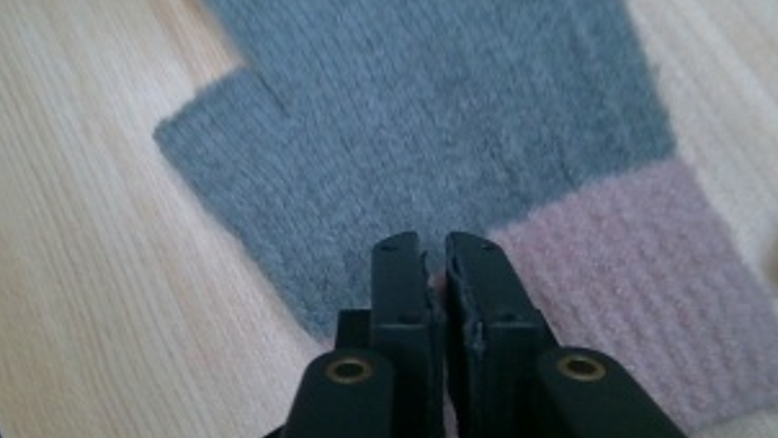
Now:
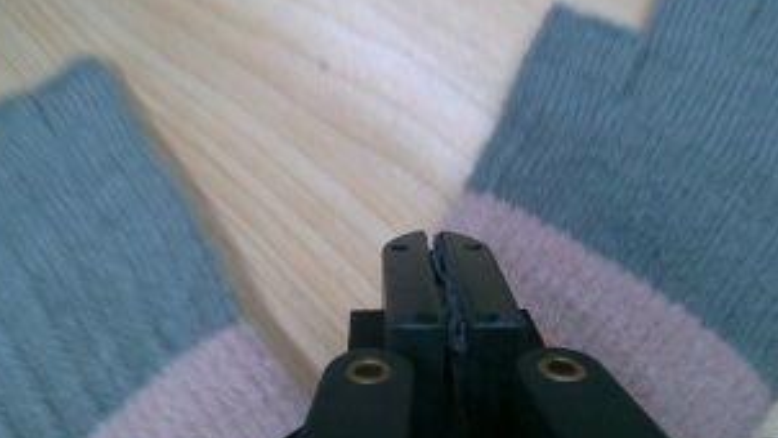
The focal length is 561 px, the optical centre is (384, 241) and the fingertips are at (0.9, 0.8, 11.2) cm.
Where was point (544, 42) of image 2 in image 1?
out of view
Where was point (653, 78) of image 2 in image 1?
out of view
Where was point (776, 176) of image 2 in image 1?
out of view
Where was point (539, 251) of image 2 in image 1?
out of view
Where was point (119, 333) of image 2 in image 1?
[525, 132]
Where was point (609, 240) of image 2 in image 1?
out of view
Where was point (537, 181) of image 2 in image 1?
out of view
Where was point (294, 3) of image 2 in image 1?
out of view
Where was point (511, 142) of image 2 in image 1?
out of view
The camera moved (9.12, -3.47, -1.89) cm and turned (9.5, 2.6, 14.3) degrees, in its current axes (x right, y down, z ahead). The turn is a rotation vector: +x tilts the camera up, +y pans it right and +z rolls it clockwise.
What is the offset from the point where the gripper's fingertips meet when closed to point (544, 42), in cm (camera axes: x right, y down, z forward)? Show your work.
Match in image 1: out of view, so can't triangulate
Estimated depth ≈ 15.7 cm
Right of the camera = (x - centre x) * depth / focal length = (544 - 384) * 15.7 / 561 = 4.5 cm
Down from the camera = (y - centre y) * depth / focal length = (42 - 241) * 15.7 / 561 = -5.6 cm
From the fingertips = (right, down, depth) - fingertips = (4.5, -5.6, 15.7) - (0.9, 0.8, 11.2) = (3.6, -6.4, 4.5) cm
Between the fingers? no
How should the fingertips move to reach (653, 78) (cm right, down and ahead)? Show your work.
Match in image 1: out of view, so can't triangulate
Estimated depth ≈ 15.4 cm
Right of the camera = (x - centre x) * depth / focal length = (653 - 384) * 15.4 / 561 = 7.4 cm
Down from the camera = (y - centre y) * depth / focal length = (78 - 241) * 15.4 / 561 = -4.5 cm
From the fingertips = (right, down, depth) - fingertips = (7.4, -4.5, 15.4) - (0.9, 0.8, 11.2) = (6.5, -5.3, 4.2) cm
Between the fingers? no
